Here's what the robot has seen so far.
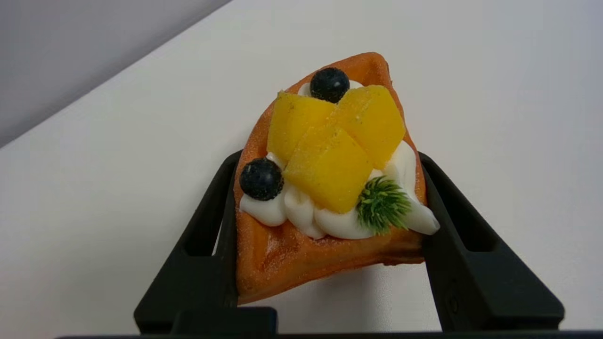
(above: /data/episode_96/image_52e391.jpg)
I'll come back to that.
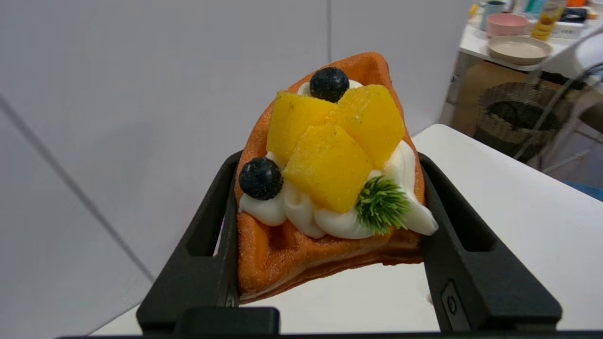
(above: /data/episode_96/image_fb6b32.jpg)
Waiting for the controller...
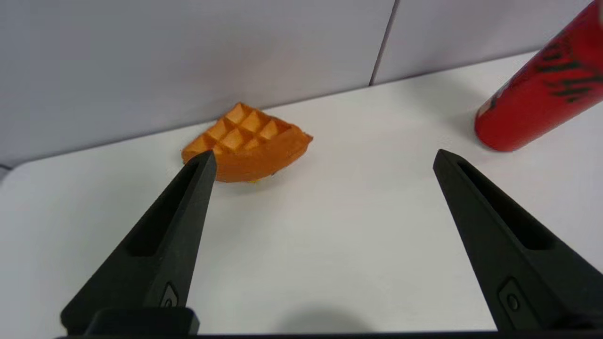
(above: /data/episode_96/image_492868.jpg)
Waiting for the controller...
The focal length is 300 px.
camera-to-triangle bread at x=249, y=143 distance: 26.1 centimetres.
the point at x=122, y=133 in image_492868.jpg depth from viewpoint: 31.9 centimetres.
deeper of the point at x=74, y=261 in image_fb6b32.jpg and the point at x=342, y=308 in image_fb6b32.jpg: The point at x=342, y=308 in image_fb6b32.jpg.
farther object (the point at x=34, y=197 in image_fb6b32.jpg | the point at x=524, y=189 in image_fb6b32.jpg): The point at x=524, y=189 in image_fb6b32.jpg.
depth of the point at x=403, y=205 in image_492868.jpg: 29.8 centimetres.
